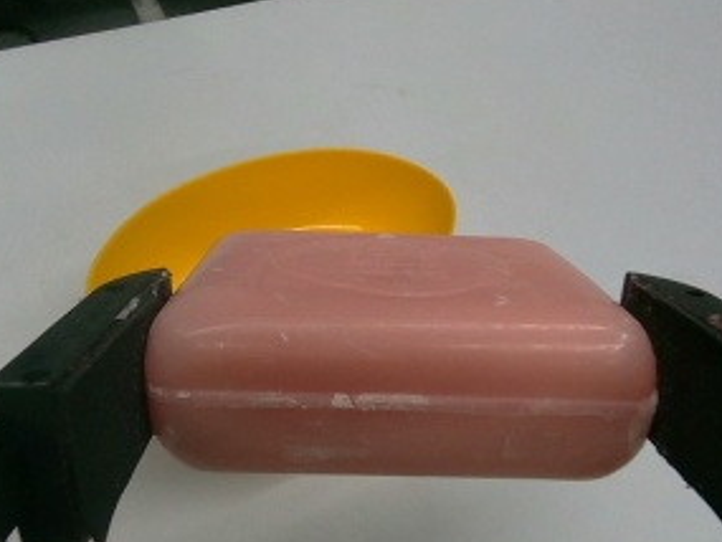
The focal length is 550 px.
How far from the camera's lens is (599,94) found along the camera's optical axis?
34.0cm

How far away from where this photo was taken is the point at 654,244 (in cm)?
27.3

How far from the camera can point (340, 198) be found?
0.716ft

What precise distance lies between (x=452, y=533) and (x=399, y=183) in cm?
12.7

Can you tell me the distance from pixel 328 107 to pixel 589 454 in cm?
26.3

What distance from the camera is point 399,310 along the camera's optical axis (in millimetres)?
80

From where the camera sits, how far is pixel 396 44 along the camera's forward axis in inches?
13.81

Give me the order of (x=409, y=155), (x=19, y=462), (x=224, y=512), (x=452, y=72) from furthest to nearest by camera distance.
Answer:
(x=452, y=72), (x=409, y=155), (x=224, y=512), (x=19, y=462)

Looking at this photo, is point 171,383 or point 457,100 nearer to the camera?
point 171,383

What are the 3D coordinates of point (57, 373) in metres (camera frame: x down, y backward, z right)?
(0.012, -0.061, -0.035)

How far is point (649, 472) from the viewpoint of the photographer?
0.681 feet

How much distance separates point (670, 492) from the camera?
20.4 cm

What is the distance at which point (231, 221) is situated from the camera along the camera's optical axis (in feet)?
0.680

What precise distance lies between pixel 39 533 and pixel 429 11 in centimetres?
38.7

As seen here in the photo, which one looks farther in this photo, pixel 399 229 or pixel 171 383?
pixel 399 229

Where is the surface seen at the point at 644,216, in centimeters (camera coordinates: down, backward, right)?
(-2.8, -28.4, 14.4)

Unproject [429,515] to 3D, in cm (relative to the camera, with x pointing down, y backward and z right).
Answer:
(8.5, -19.1, 2.4)

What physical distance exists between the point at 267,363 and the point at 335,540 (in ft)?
0.440

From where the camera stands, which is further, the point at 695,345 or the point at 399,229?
the point at 399,229

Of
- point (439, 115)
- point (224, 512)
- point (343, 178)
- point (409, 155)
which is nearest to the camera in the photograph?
point (224, 512)

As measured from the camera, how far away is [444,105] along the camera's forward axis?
0.321 m

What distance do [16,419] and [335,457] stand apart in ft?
0.135

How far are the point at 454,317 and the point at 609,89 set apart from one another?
322 millimetres
